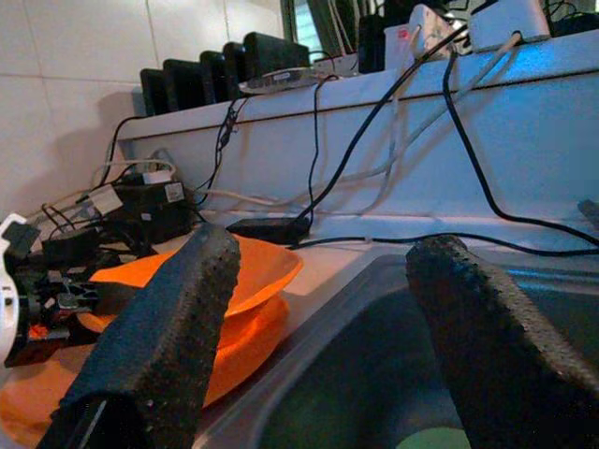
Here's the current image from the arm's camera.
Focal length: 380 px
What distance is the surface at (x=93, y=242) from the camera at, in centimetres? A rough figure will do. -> 57 centimetres
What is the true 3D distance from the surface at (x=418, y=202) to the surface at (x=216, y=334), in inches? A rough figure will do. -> 19 inches
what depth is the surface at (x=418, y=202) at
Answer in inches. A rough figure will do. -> 21 inches
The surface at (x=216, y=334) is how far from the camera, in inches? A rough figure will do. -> 3 inches
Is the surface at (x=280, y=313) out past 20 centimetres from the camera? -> Yes
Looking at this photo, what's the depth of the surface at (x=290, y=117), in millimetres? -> 593 millimetres
